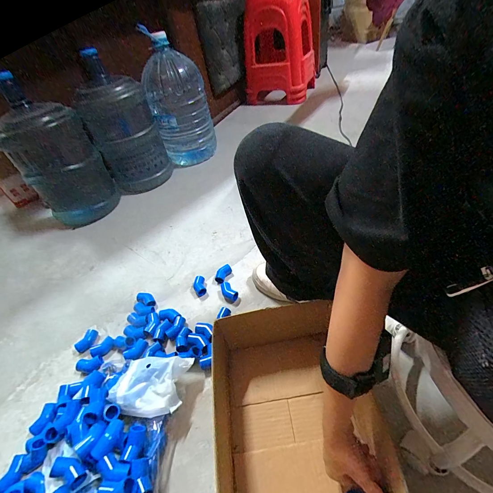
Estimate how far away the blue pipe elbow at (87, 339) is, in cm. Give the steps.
Edge pixels: (97, 330), (77, 352)
Actual size: about 7.1 cm
Size in pixels = sqrt((97 - 77)^2 + (352 - 330)^2) = 30 px
Focal length: about 270 px
Depth = focal length * actual size / size in pixels = 270 * 7.1 / 30 = 63.9 cm
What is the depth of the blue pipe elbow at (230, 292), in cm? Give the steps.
Edge pixels: (220, 283), (236, 300)
Actual size: about 5.9 cm
Size in pixels = sqrt((236 - 220)^2 + (300 - 283)^2) = 23 px
Depth = focal length * actual size / size in pixels = 270 * 5.9 / 23 = 69.3 cm
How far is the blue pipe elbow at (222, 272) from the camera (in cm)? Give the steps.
Edge pixels: (230, 266), (215, 281)
Actual size: about 5.8 cm
Size in pixels = sqrt((230 - 215)^2 + (281 - 266)^2) = 21 px
Depth = focal length * actual size / size in pixels = 270 * 5.8 / 21 = 74.6 cm
